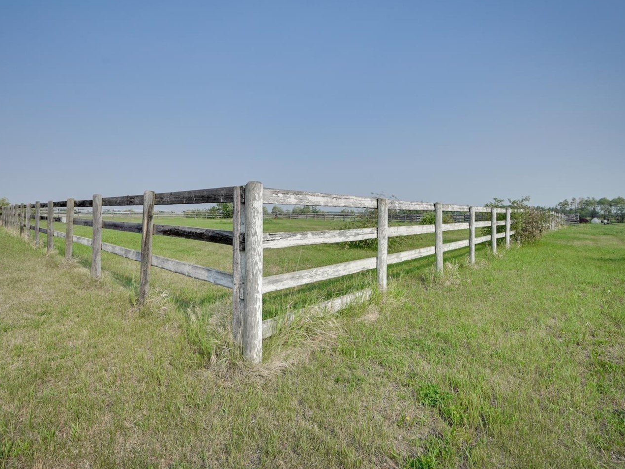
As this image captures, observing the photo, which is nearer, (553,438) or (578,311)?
(553,438)

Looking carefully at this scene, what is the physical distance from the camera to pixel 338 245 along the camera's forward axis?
14890 millimetres

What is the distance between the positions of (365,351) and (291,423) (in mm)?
1428

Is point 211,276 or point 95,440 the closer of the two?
point 95,440

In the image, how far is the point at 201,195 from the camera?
13.3 ft

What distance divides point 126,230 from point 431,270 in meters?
6.50

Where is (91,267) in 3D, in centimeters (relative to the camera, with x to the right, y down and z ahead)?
(-527, 79, 741)

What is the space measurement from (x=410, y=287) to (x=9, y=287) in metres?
7.73

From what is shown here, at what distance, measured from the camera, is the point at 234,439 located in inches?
90.3

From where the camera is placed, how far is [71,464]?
202 cm

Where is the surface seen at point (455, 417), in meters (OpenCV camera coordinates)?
(1.06, 1.37, 2.68)

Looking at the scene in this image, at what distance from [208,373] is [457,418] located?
6.84 feet

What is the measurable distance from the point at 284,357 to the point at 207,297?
2.70 m

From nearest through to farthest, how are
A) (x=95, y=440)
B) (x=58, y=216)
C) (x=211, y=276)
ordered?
(x=95, y=440) → (x=211, y=276) → (x=58, y=216)

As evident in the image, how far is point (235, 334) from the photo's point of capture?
3476 millimetres

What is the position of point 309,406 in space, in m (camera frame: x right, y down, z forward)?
(-0.04, 1.37, 2.73)

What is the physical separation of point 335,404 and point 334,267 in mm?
2004

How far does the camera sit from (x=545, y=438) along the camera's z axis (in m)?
2.50

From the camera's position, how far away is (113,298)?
5353mm

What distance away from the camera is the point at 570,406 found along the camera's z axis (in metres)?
2.96

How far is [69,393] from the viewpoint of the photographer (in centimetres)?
270

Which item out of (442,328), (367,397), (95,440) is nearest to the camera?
(95,440)
